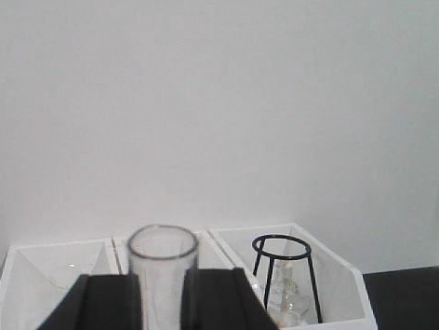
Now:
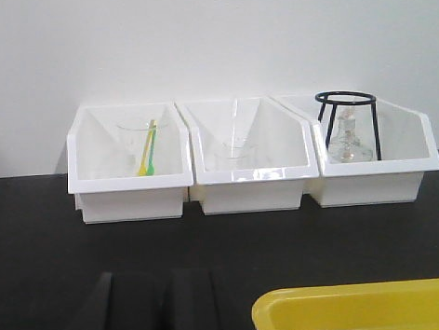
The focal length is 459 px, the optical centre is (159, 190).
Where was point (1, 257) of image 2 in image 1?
out of view
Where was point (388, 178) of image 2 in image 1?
out of view
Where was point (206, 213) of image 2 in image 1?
out of view
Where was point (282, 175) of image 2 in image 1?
out of view
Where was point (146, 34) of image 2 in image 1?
[82, 175]
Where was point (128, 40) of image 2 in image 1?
[64, 180]
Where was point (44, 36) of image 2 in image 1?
out of view
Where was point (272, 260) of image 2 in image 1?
out of view
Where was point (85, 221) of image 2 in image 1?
out of view
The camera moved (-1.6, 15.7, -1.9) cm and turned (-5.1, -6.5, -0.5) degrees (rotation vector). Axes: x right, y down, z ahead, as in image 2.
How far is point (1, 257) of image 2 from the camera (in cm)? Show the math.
In image 1: out of view, so can't triangulate
Depth by eye ≈ 53.0 cm
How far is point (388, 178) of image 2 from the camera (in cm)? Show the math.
In image 1: out of view, so can't triangulate
Depth by eye ≈ 60.4 cm
